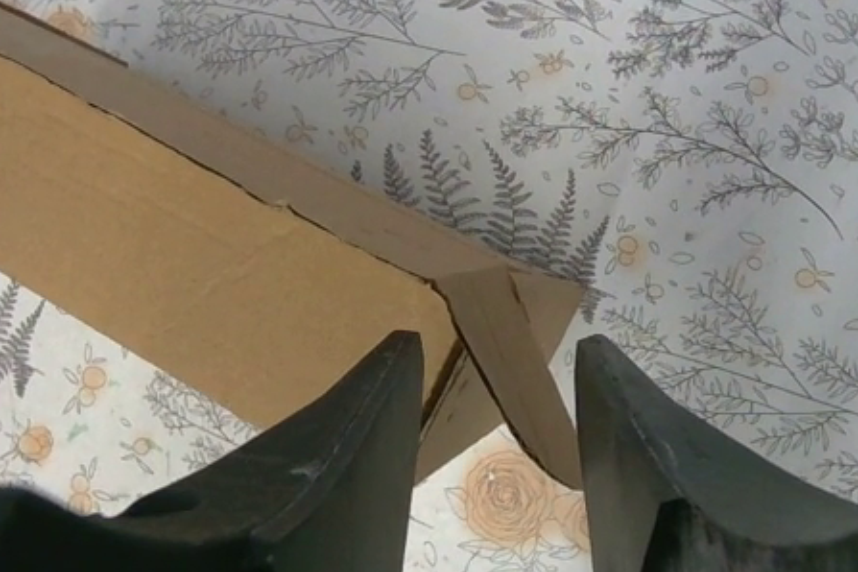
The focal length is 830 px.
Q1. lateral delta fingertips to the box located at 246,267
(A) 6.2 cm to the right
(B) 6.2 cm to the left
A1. B

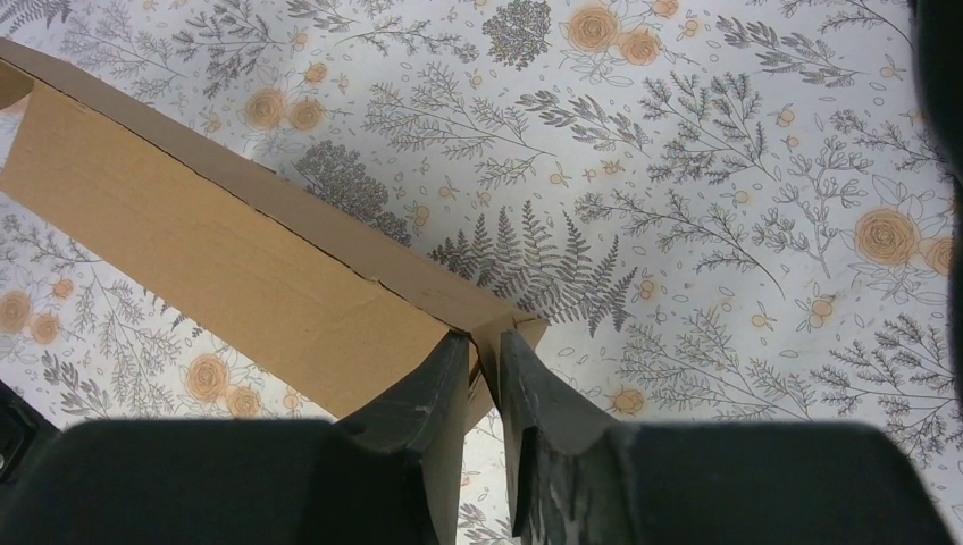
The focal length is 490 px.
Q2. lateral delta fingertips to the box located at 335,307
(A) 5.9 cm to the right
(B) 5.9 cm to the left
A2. B

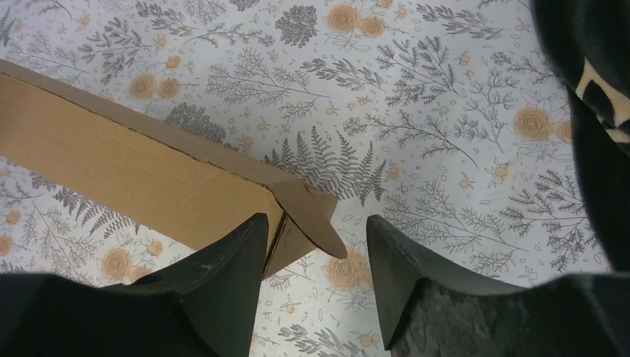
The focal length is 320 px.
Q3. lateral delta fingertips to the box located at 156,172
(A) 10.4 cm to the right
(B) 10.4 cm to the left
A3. B

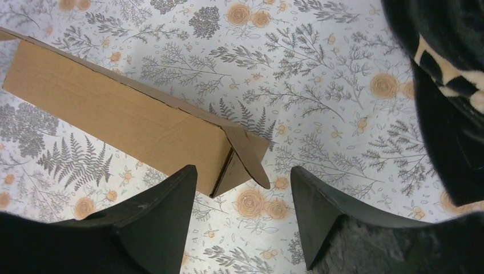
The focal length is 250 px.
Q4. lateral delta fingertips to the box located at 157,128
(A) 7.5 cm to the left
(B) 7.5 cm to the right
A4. A

